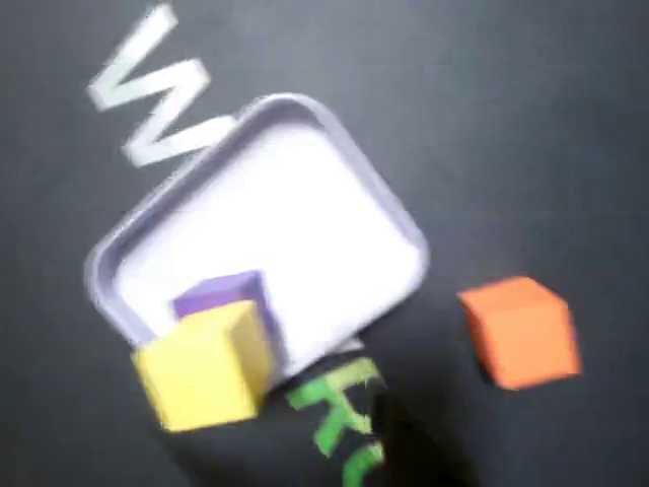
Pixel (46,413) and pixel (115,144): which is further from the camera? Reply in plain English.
I'd go with pixel (46,413).
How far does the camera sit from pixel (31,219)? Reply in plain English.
It's 149 mm away.
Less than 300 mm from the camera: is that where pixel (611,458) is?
yes
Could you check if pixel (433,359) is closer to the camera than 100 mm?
no
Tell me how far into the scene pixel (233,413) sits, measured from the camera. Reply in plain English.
It's roughly 101 mm from the lens.
